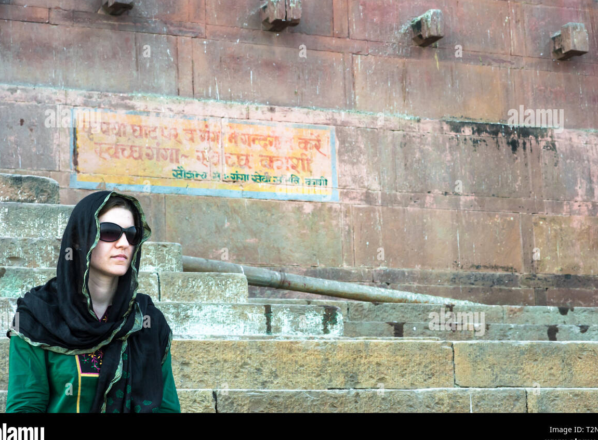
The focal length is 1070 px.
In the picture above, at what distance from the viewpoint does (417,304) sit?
8869mm

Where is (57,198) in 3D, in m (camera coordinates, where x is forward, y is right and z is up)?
(8.42, -1.89, 0.16)

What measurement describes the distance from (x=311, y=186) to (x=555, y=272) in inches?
120

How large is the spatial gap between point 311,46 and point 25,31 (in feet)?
10.2

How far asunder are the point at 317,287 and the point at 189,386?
14.4 ft

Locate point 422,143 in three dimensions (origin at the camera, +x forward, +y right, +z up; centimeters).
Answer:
(1203, 138, 85)

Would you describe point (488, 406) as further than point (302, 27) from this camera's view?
No

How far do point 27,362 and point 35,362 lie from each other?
0.03 metres

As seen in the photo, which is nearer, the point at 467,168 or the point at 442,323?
the point at 442,323

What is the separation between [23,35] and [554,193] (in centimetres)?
616

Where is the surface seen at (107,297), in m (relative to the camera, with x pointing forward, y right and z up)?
(3.80, -0.68, -0.27)

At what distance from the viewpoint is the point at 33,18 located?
35.6 ft

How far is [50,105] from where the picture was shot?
1069 cm

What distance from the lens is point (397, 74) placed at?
12.2 meters

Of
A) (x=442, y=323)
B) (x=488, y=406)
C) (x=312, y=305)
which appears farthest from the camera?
(x=442, y=323)

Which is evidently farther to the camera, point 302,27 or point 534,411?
point 302,27

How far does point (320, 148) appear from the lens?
38.2ft

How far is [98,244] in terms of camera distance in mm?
3730

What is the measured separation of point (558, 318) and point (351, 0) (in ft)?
14.8

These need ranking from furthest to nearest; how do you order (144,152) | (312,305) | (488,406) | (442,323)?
(144,152) > (442,323) > (312,305) > (488,406)

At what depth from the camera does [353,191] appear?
38.4ft

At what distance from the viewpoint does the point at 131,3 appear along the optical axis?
10.9m

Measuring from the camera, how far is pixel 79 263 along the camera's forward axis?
3.69 metres
